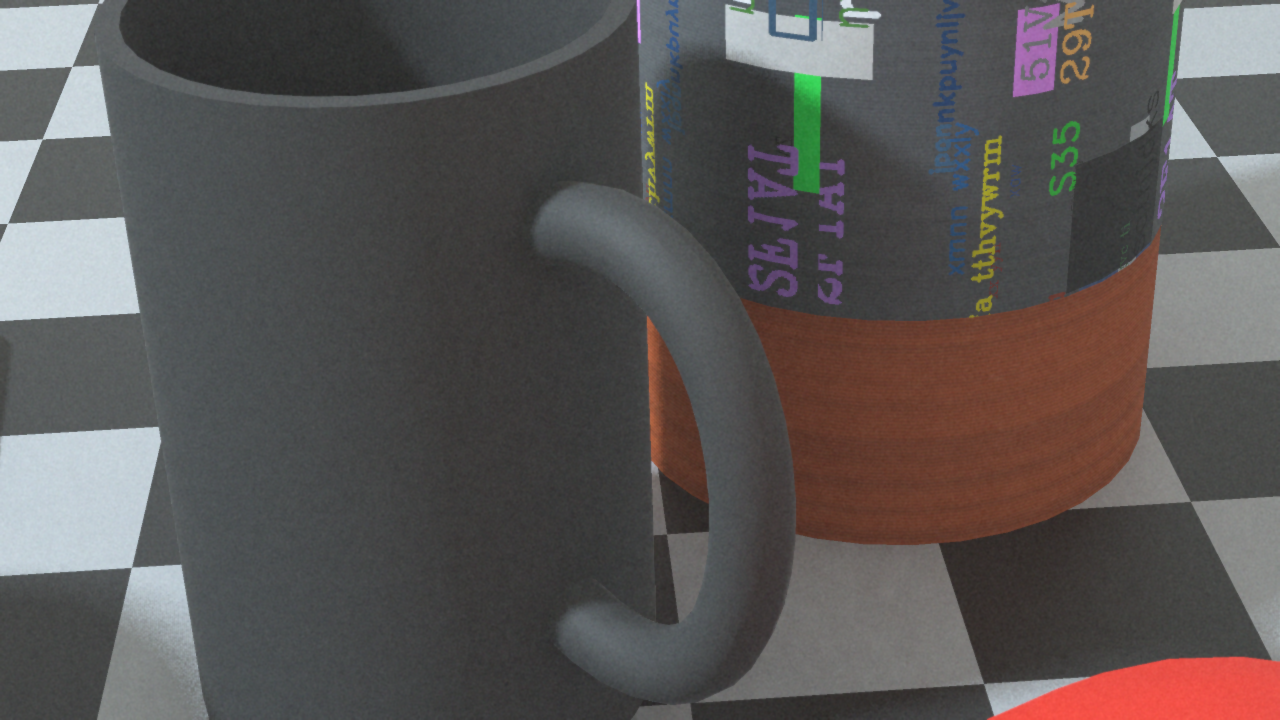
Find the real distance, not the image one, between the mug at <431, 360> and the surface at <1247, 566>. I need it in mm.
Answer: 143
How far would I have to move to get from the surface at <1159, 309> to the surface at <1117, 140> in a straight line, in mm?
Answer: 92
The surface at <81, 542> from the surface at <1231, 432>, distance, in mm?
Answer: 189
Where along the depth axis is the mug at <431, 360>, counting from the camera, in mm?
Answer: 257
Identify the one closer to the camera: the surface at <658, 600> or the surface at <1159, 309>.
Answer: surface at <658, 600>
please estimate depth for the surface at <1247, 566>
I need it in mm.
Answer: 332
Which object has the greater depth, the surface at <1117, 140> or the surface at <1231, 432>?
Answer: surface at <1231, 432>
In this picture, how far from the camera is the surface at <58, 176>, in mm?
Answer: 466
